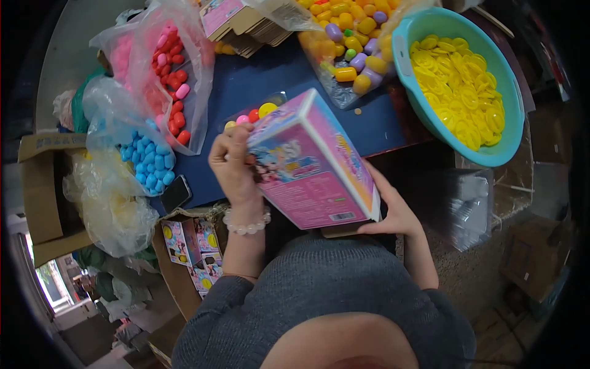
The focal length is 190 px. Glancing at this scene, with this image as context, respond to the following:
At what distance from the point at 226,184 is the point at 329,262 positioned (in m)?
0.18

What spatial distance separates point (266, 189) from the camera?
0.26 m

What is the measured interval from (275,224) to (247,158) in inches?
13.32

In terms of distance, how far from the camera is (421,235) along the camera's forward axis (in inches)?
10.84

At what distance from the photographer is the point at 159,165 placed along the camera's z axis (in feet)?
1.53

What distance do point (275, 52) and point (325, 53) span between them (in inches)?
5.48

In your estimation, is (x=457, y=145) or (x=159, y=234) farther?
(x=159, y=234)

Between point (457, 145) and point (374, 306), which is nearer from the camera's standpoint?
point (374, 306)

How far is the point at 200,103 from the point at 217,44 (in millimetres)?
186

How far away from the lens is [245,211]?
0.27 m

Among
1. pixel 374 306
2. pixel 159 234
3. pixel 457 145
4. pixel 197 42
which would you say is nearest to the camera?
pixel 374 306

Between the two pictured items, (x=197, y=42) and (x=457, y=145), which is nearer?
(x=457, y=145)

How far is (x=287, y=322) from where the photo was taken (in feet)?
0.58

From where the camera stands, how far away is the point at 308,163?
0.20 metres

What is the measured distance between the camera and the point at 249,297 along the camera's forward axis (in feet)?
0.74

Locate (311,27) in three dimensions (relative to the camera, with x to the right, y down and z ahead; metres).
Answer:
(0.034, -0.286, 0.278)

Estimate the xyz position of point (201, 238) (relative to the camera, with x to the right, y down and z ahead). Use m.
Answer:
(-0.350, 0.230, 0.633)

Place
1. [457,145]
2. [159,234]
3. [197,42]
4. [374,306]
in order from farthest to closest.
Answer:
[159,234] > [197,42] > [457,145] > [374,306]

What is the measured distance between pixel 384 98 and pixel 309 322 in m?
0.43

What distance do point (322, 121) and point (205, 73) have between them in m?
0.37

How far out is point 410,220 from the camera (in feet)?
0.90

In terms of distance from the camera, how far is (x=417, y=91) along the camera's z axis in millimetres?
227

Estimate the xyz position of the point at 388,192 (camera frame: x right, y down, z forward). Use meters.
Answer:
(0.154, 0.024, 0.283)
